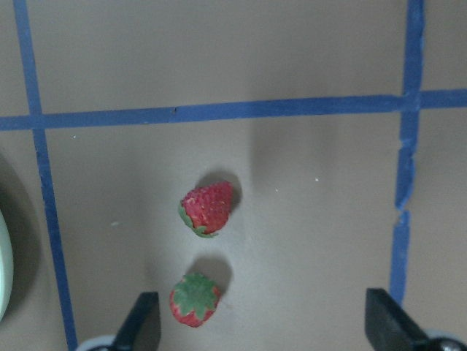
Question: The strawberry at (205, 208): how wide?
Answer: About 3.7 cm

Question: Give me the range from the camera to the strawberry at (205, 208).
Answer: About 19.4 cm

